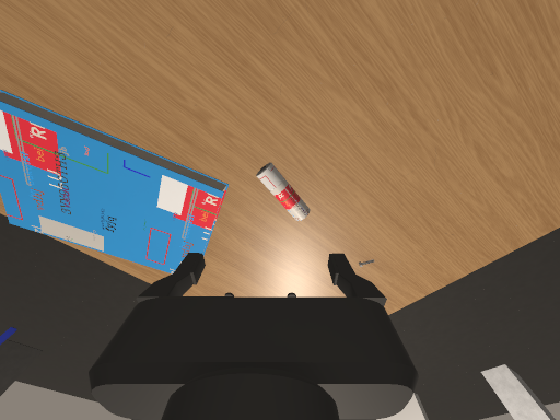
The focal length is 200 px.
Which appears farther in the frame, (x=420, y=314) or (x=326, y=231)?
(x=420, y=314)

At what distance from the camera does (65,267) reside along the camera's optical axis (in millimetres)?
1433

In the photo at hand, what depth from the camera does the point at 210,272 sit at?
30.0cm

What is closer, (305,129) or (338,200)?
(305,129)

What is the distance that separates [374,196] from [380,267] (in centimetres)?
11.8

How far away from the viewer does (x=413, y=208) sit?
23.4 cm

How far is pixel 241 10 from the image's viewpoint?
0.501 ft

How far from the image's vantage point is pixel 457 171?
211 millimetres

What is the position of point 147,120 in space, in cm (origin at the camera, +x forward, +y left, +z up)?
(19.4, 13.1, 8.8)

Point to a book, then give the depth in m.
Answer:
(101,188), 0.209 m

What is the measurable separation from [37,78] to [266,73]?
0.681 feet

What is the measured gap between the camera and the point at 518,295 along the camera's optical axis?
1446 mm

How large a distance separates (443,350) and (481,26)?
2628 mm

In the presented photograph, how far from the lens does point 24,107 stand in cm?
18.0

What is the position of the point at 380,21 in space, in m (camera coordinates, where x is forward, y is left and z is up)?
(0.153, -0.078, 0.146)

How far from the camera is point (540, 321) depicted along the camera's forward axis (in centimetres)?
158.7

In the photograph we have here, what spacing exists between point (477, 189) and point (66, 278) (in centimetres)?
229.8

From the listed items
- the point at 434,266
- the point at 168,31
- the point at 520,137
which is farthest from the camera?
the point at 434,266

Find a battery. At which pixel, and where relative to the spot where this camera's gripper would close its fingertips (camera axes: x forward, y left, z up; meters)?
(283, 191), offset (0.048, -0.015, 0.058)
